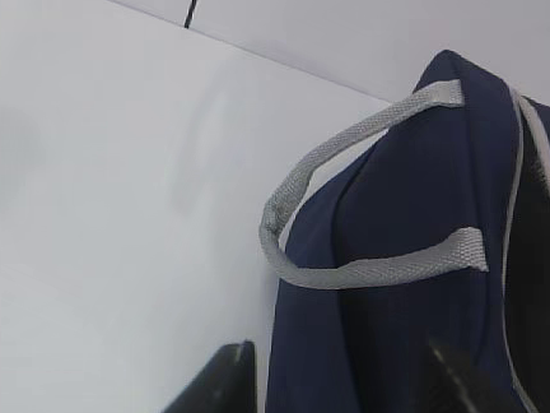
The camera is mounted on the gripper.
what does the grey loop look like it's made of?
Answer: It looks like woven fabric webbing.
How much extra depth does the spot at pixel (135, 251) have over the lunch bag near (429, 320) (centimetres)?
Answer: 16.3cm
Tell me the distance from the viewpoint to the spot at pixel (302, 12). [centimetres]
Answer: 55.3cm
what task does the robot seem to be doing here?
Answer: It looks like the gripper is moving in to grab or handle a navy bag with a grey handle.
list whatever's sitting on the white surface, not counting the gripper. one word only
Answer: Bag
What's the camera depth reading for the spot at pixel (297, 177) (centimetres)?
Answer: 35.8cm
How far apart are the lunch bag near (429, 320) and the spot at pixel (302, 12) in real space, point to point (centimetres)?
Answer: 36.2cm
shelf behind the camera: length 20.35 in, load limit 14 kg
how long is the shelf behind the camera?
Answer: The shelf is 20.35 in long.
